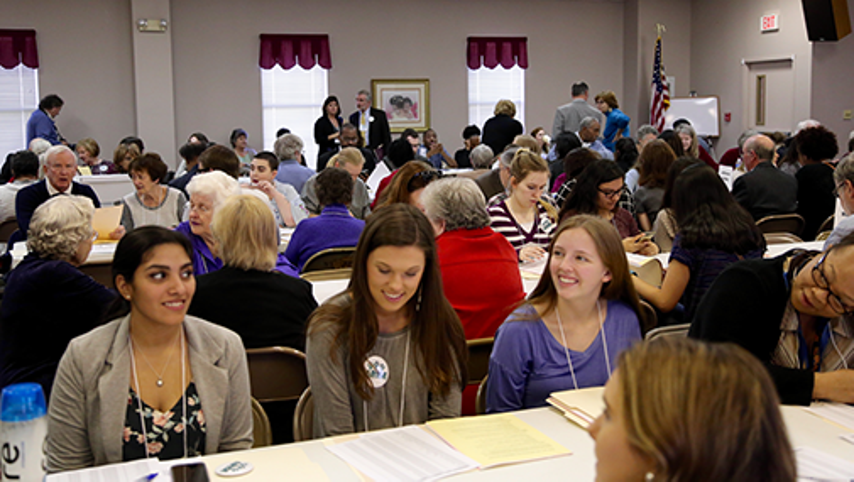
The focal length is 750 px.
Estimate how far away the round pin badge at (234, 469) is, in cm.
165.1
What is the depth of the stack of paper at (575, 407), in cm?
198.5
